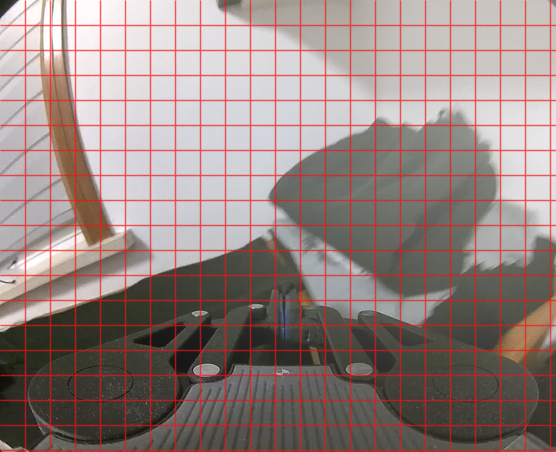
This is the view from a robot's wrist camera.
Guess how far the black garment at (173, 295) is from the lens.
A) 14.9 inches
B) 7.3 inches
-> A) 14.9 inches
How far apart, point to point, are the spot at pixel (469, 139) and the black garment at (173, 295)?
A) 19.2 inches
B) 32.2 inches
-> A) 19.2 inches
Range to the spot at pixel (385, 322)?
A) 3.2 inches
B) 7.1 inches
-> A) 3.2 inches
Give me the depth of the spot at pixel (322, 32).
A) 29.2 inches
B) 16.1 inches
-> B) 16.1 inches
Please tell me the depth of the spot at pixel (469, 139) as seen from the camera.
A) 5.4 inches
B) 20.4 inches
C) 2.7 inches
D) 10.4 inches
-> D) 10.4 inches
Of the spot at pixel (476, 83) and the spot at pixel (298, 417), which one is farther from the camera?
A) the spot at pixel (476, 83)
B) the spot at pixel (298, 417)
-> A) the spot at pixel (476, 83)
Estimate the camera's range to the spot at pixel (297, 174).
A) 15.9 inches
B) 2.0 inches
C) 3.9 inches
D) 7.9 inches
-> A) 15.9 inches
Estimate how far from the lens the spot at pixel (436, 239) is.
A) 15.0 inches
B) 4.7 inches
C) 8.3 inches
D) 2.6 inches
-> C) 8.3 inches
